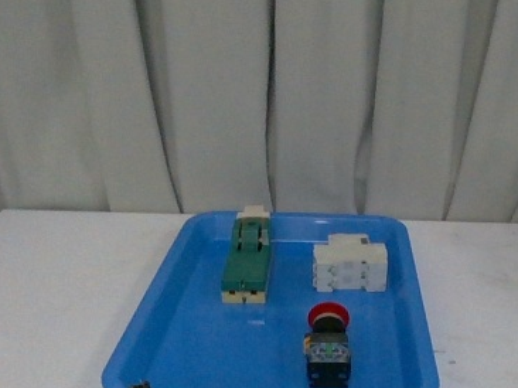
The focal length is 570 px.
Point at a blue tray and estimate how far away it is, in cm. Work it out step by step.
Position in the image: (210, 356)
Opposite edges: (137, 308), (424, 318)
Span in pixels = √((424 − 137)² + (318 − 308)²) = 287 px
Real span ≈ 25.9 cm
Distance from the camera = focal length × real span ÷ span in pixels = 570 × 25.9 ÷ 287 = 51.4 cm
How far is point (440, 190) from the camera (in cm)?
70.3
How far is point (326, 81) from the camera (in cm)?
62.3
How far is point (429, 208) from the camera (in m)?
0.720
